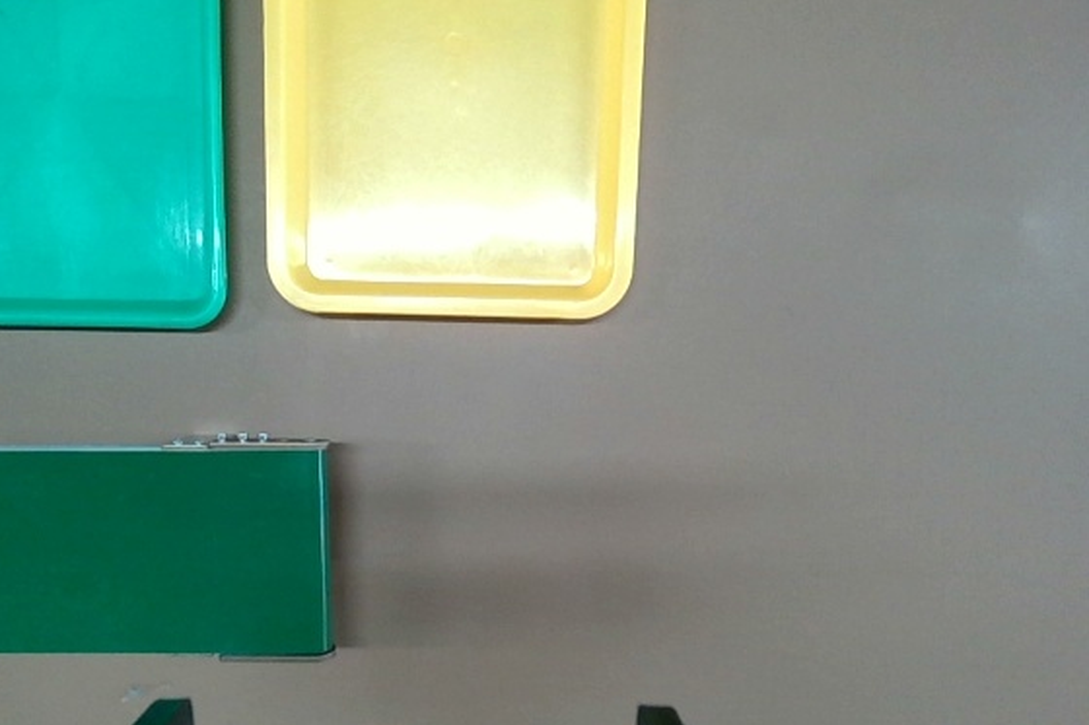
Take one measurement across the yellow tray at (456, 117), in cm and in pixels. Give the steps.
Physical size ≈ 26.3 cm
Opposite edges: (267, 149), (636, 149)
Apparent size = 636 − 267 = 369 px
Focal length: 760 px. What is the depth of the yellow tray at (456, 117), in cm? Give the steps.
Depth = focal length × physical size / apparent size = 760 × 26.3 / 369 = 54.2 cm
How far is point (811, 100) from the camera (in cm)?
55.1
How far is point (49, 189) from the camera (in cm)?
56.1
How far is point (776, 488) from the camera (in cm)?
59.3
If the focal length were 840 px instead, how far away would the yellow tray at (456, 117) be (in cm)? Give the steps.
Depth = focal length × physical size / apparent size = 840 × 26.3 / 369 = 59.9 cm
